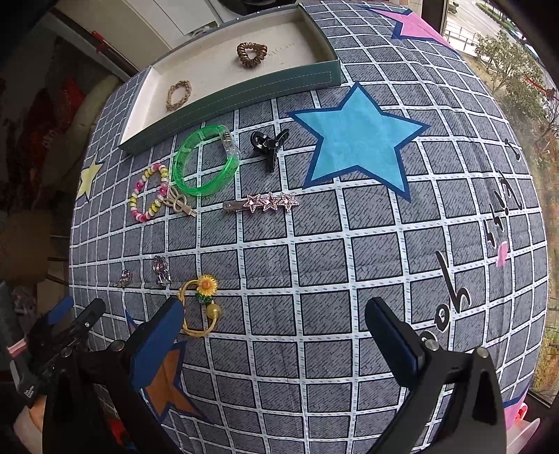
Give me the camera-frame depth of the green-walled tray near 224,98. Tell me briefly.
I'd say 18.4 cm.
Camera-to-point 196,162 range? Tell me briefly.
Roughly 21.0 cm.
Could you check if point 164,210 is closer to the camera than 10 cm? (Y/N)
N
